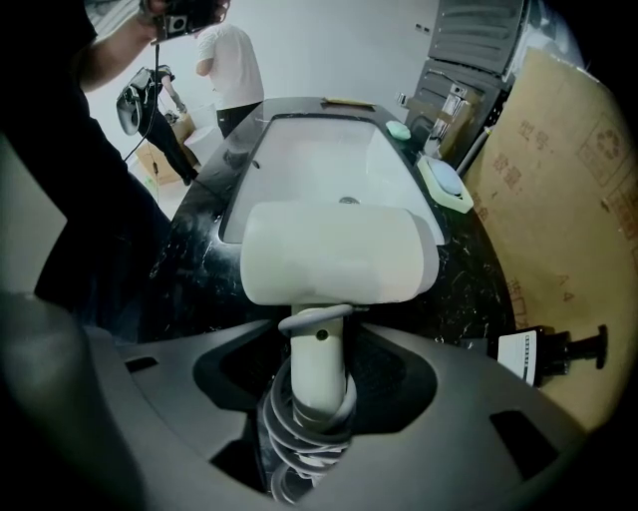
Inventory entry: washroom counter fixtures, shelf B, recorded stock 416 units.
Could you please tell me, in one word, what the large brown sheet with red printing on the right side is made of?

Cardboard

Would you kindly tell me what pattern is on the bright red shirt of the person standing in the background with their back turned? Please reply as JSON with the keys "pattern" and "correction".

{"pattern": null, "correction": "The shirt of the person in the background is white, not bright red, and no pattern can be made out."}

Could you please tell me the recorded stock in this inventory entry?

416 units

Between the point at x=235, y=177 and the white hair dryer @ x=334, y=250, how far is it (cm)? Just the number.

21.8

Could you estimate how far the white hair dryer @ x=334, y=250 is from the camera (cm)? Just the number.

7.8

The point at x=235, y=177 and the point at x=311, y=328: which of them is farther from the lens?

point at x=235, y=177

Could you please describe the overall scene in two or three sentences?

A wide-angle view looks over a dark, glossy countertop with a white basin set into it, and a white hair dryer with a coiled grey cord stands in front. Small bathroom items sit along the right edge of the counter, next to a large sheet of brown cardboard. On the left, a person in dark clothing stands close by, with other people further back in the room.

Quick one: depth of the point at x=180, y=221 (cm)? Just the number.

16.0

